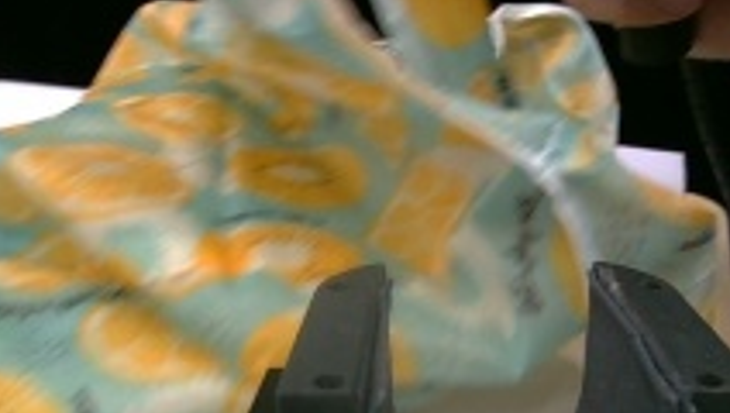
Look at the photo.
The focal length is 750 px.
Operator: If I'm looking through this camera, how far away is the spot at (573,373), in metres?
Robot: Approximately 0.280 m.
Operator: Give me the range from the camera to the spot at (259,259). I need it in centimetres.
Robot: About 21.9 cm.
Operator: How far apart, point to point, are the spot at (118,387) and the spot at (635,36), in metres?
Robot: Looks like 0.193 m.
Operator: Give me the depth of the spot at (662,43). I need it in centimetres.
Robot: I'd say 24.7 cm.
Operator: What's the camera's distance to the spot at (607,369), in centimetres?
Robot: The spot at (607,369) sits about 8.9 cm away.
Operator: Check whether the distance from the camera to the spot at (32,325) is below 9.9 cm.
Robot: No
